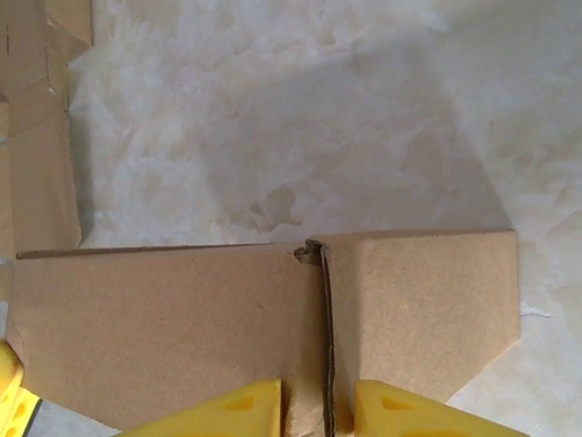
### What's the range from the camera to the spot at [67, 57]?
48 cm

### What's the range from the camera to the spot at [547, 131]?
20 cm

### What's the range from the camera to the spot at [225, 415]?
7 cm

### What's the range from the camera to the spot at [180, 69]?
37 cm

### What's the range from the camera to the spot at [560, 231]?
19 cm

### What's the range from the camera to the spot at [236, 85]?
33 cm

